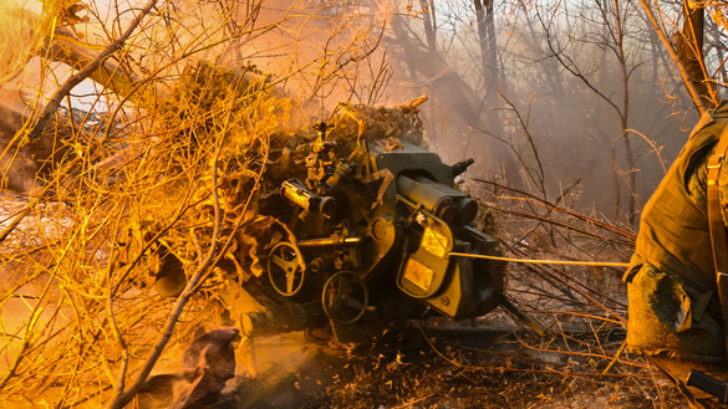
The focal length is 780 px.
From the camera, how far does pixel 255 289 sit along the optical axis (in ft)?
20.3

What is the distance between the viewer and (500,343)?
579 cm

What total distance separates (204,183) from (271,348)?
5.64 ft

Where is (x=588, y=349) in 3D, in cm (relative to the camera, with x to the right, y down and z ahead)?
(168, 109, 570)

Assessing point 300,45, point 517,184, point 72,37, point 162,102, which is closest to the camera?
point 72,37

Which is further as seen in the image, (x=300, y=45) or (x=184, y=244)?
(x=300, y=45)

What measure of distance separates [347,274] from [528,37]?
994cm

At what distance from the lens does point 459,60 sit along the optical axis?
1435 centimetres

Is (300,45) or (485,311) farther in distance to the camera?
(300,45)

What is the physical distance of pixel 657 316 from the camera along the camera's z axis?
8.78ft

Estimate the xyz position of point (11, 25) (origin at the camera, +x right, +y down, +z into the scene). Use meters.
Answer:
(-2.37, -1.22, 5.83)

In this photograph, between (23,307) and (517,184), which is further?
(517,184)

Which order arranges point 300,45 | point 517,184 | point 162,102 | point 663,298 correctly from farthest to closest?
point 517,184 → point 300,45 → point 162,102 → point 663,298

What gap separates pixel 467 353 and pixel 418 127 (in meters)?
1.85

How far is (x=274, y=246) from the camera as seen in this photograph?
19.2ft

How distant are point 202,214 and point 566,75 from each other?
1166 centimetres

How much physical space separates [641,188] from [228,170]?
944 centimetres

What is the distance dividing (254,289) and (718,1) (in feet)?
12.9

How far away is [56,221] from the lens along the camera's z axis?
4.35m

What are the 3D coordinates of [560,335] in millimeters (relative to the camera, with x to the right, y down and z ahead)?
(1489, 991, 5779)

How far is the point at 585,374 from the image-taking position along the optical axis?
490 centimetres

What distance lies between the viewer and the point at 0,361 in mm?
6992

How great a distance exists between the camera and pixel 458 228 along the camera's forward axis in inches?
204
